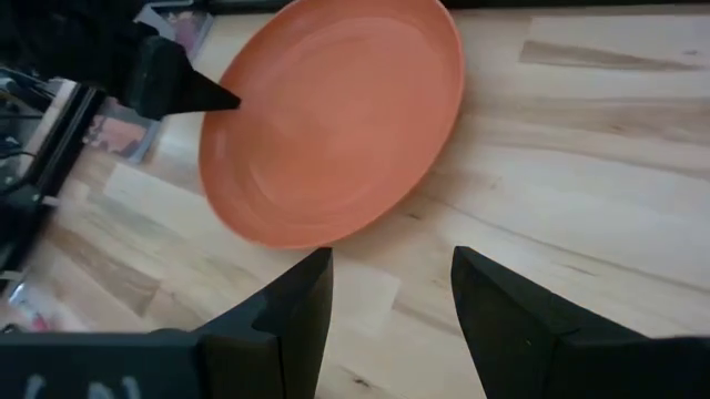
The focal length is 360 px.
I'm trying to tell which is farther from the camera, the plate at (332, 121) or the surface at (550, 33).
plate at (332, 121)
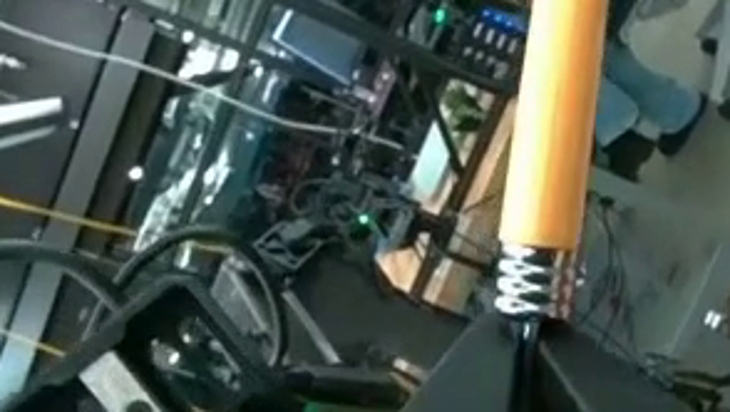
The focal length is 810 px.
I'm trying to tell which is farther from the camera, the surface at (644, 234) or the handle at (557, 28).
surface at (644, 234)
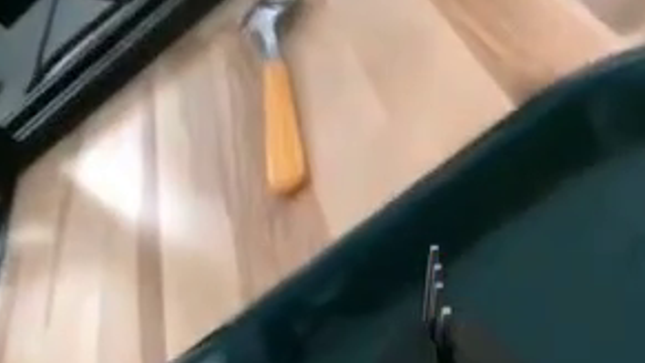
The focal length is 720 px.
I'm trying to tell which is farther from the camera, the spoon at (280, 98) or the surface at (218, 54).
surface at (218, 54)
